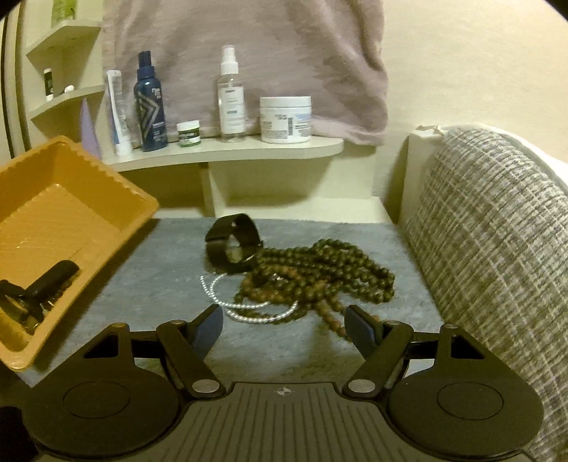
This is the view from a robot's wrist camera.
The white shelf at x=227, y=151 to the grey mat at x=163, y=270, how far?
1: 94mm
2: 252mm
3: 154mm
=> 3
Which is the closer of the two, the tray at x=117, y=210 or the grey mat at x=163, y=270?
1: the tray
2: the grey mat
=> 2
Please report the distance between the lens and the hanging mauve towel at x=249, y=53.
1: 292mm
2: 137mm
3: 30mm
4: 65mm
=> 1
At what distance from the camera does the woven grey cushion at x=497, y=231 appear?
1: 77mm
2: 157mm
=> 2
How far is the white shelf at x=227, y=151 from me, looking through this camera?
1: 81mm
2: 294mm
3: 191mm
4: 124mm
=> 2
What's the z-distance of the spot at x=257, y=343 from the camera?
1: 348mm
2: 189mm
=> 2
